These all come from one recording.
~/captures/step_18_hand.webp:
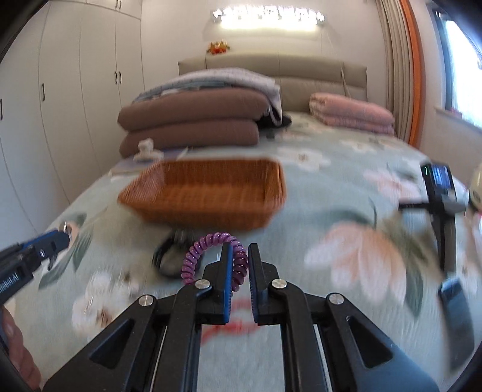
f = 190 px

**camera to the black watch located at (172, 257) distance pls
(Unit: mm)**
254

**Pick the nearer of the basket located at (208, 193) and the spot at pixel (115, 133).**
basket located at (208, 193)

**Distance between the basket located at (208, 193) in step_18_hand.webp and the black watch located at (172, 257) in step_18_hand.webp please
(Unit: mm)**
162

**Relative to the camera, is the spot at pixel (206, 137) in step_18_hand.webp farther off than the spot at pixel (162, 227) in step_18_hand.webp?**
Yes

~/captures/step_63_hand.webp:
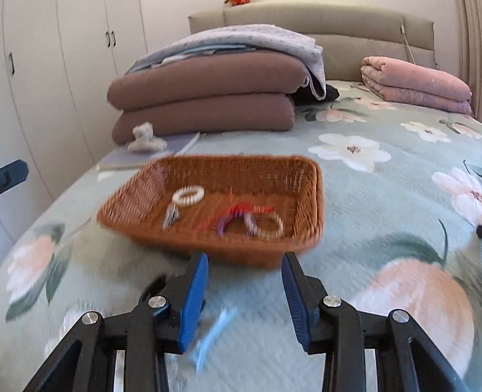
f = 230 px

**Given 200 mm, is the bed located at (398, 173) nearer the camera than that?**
No

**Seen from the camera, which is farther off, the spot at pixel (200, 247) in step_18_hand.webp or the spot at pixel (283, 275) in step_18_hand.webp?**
spot at pixel (283, 275) in step_18_hand.webp

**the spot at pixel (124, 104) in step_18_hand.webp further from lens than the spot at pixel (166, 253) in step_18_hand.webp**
Yes

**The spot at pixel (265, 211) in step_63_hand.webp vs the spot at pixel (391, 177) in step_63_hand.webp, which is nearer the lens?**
spot at pixel (265, 211) in step_63_hand.webp

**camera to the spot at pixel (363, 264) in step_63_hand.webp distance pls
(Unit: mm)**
241

